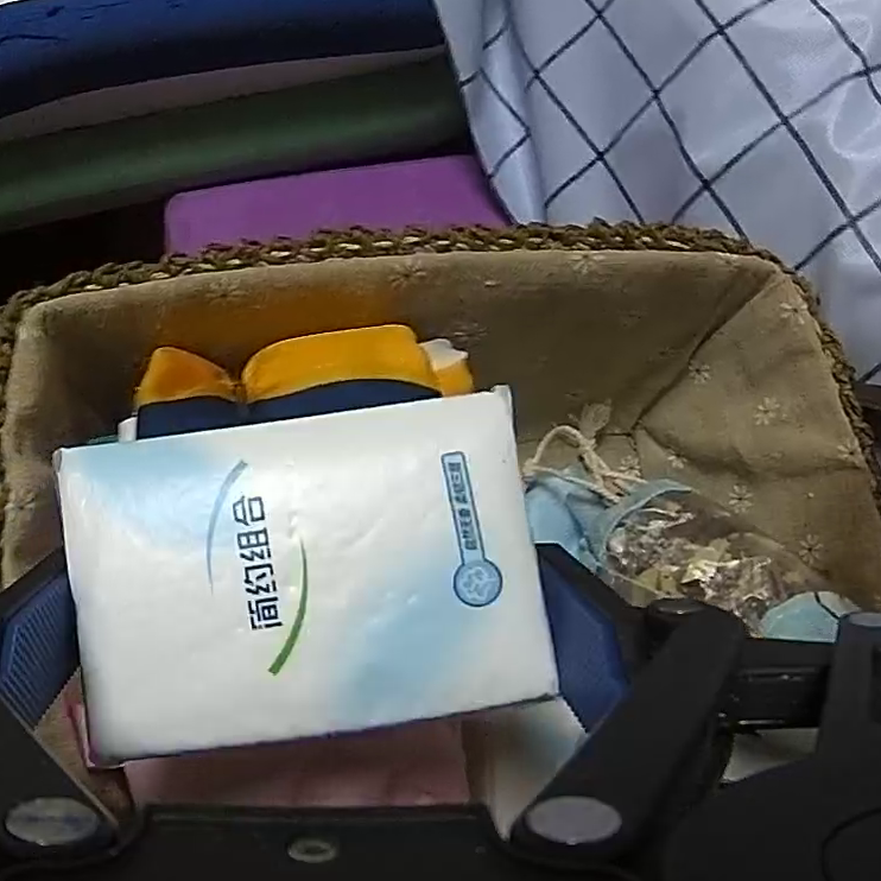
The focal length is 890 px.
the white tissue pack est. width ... 1.8 inches.
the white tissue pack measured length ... 2.6 inches.
